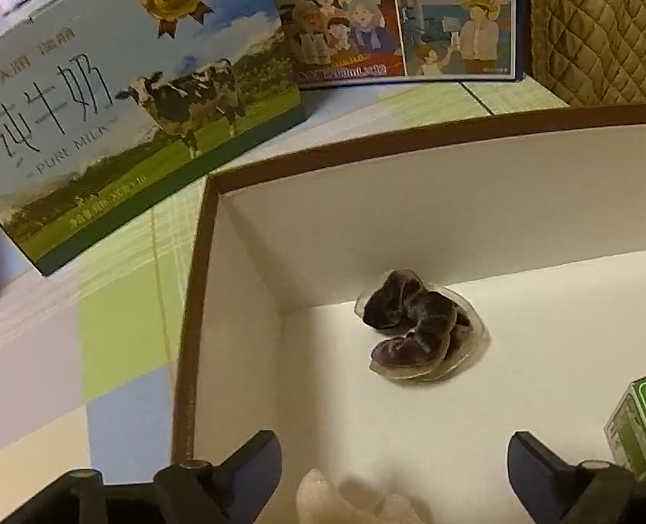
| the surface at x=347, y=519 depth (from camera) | 18.2 centimetres |
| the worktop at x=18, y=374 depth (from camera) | 34.6 centimetres |
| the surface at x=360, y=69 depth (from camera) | 45.5 centimetres |
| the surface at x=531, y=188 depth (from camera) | 24.5 centimetres |
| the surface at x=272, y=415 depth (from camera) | 25.0 centimetres |
